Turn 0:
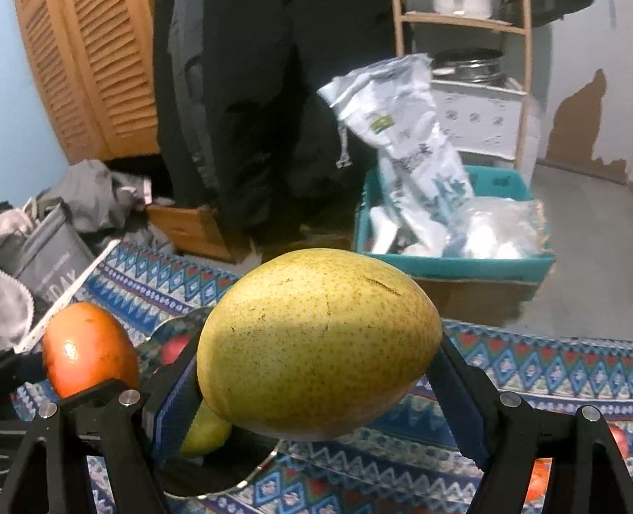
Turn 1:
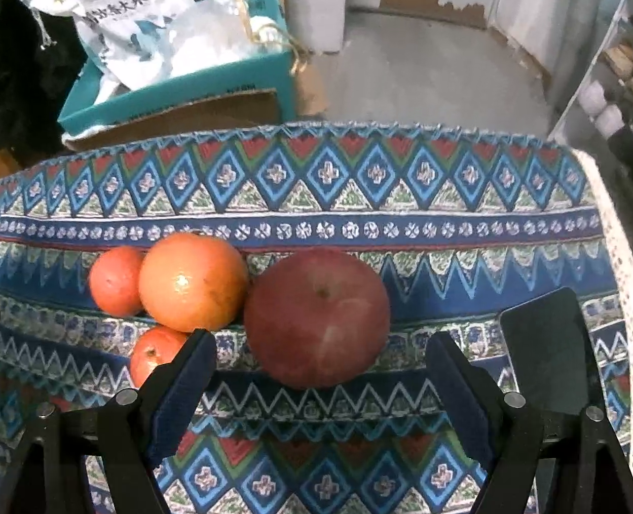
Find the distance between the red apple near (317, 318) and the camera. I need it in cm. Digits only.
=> 13.0
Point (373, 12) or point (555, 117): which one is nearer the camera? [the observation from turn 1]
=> point (555, 117)
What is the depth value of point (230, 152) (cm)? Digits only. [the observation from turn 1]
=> 21.6
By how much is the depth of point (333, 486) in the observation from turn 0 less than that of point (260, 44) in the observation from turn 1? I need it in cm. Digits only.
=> 7.0
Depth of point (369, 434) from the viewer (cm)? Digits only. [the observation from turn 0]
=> 27.5
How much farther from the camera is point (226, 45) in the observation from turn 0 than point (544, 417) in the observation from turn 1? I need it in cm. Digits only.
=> 36.3
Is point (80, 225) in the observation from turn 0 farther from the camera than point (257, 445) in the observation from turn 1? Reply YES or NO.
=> YES
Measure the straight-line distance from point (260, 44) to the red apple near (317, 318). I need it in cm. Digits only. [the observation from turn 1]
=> 33.9
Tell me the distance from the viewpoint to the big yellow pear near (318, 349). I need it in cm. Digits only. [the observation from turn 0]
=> 7.3
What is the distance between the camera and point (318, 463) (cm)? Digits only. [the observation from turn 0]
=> 25.4
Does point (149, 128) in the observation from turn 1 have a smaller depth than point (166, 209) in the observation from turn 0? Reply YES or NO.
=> YES
